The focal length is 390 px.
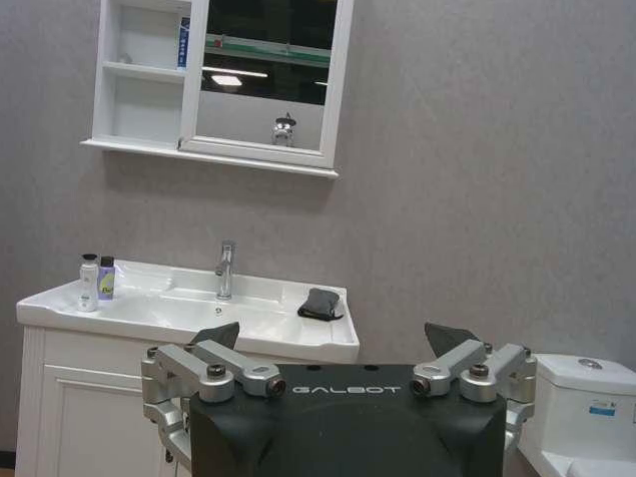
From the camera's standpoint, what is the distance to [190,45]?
116.3 centimetres

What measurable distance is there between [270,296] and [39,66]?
107.0 centimetres

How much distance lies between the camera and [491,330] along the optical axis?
139.6cm

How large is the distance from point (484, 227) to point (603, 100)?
57.6cm

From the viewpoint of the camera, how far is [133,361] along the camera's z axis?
898mm

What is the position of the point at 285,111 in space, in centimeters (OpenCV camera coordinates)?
(-10.0, -39.5, 121.9)

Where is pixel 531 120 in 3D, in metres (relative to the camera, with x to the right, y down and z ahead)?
(0.719, -0.398, 1.319)

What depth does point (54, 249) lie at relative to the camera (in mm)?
1324

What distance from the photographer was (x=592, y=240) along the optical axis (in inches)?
53.90

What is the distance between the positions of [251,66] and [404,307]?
93.8 centimetres

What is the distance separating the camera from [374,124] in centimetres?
130.4

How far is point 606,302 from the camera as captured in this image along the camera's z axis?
1398 millimetres

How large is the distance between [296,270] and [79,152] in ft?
2.717

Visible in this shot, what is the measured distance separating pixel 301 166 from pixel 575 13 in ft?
3.379

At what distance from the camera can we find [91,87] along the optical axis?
1272mm

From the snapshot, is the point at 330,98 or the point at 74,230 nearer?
the point at 330,98

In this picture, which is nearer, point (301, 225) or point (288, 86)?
point (288, 86)

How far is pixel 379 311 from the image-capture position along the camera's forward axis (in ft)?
4.524

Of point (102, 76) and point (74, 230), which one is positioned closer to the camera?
point (102, 76)

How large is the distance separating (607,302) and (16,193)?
6.865ft

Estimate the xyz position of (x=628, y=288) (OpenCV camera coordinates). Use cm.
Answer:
(110.9, 17.7, 139.6)
